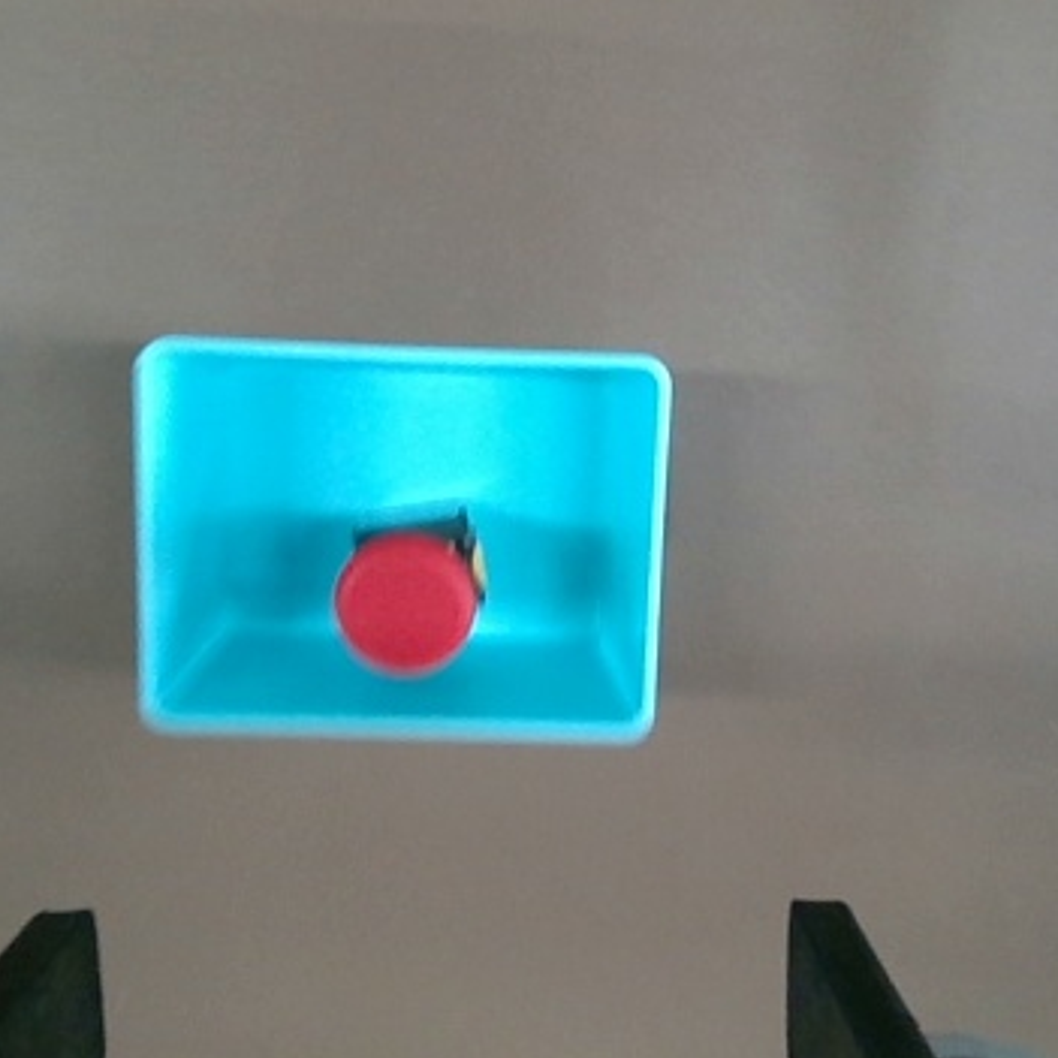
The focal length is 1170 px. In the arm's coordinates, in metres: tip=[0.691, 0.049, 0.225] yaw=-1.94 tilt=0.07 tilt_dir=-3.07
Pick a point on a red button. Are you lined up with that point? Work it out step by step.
Red button: pixel (405, 592)
Spot straight below the gripper: (468, 637)
Offset right in the image ≈ -0.016 m
Offset up in the image ≈ 0.014 m
Image right, in the arm's axes = (cos(yaw), sin(yaw)) = (cos(-1.94), sin(-1.94)) = (-0.361, -0.933)
Image up, in the arm's axes = (-sin(yaw), cos(yaw)) = (0.933, -0.361)
Move = offset right × image right + offset up × image up = -0.016 × (-0.361, -0.933) + 0.014 × (0.933, -0.361) = (0.019, 0.010) m
Target = tip + move = (0.691, 0.049) + (0.019, 0.010) = (0.710, 0.059) m
Distance to move = √(0.019² + 0.010²) = 0.021 m
Lined up (within 0.02 m)? 0.021 ≥ 0.02, so no
